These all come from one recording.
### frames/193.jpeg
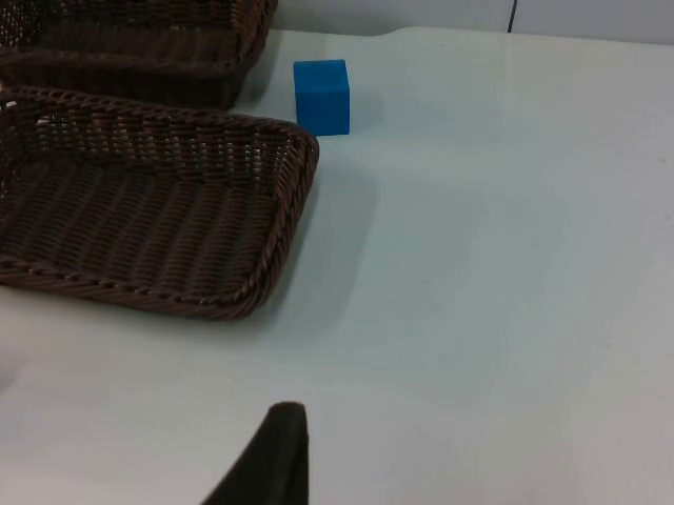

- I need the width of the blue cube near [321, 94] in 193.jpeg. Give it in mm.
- 49mm.
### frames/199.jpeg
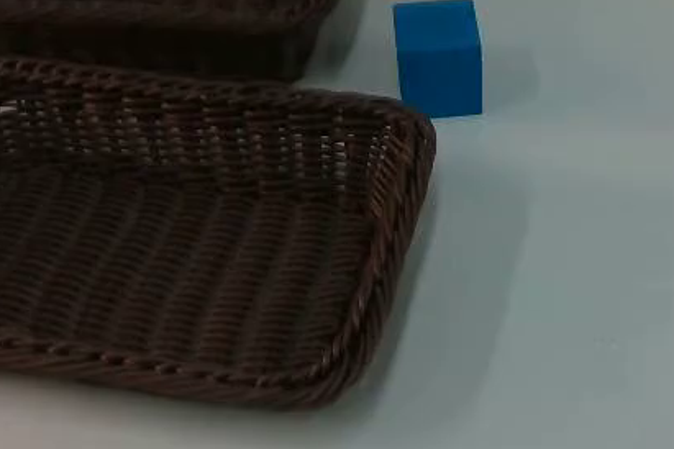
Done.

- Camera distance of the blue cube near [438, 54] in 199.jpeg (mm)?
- 571mm.
